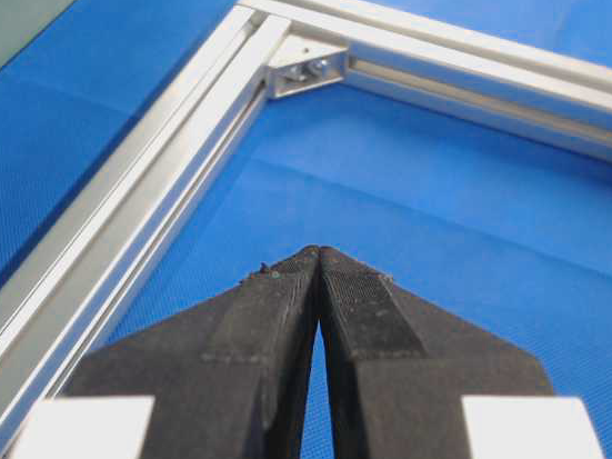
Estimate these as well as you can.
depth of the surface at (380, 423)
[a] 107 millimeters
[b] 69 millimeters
b
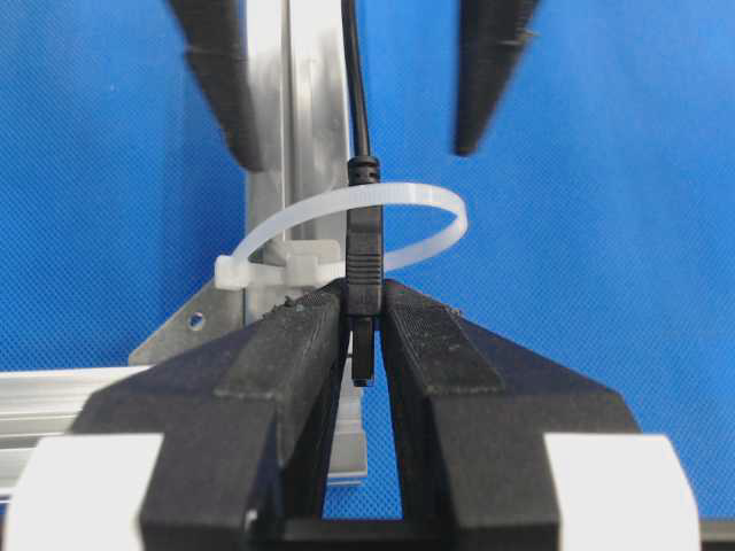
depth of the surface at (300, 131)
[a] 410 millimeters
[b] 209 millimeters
b
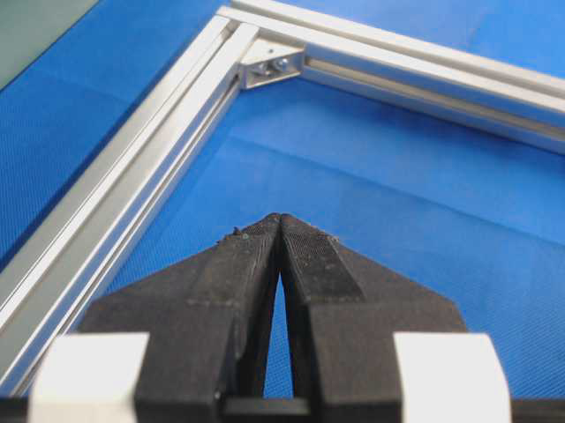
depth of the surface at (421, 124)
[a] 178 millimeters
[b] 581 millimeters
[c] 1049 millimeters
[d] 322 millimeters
d
